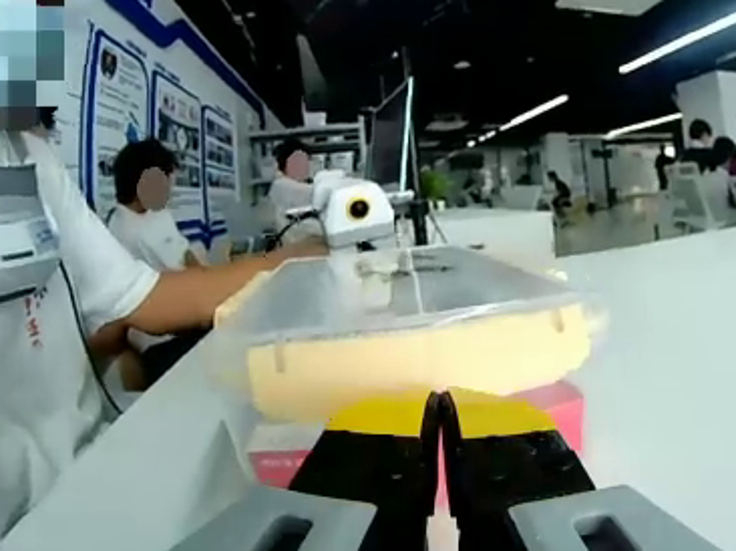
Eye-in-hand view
1. Estimate the true distance between the storage box at (421, 330) and the spot at pixel (188, 155). No need to be exact. Spell it out.
Three hundred fifty-four centimetres
2. What is the depth value of the storage box at (421, 330)? No need to be exact. Spell it out.
Fourteen centimetres
3. Estimate the camera's range to the spot at pixel (537, 481). No need to be exact. Spell it out.
Seven centimetres
